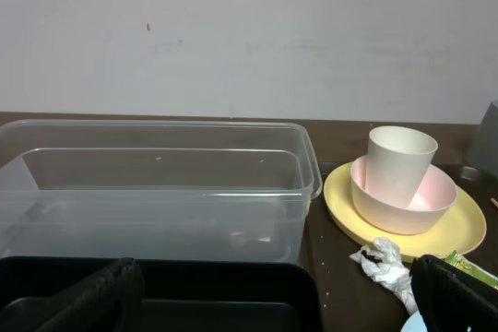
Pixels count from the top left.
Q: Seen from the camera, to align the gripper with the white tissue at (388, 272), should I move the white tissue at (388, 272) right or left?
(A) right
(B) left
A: (B)
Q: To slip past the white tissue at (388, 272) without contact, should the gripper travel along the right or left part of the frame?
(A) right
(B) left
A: (B)
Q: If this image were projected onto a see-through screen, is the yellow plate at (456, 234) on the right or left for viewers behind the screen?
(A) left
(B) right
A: (A)
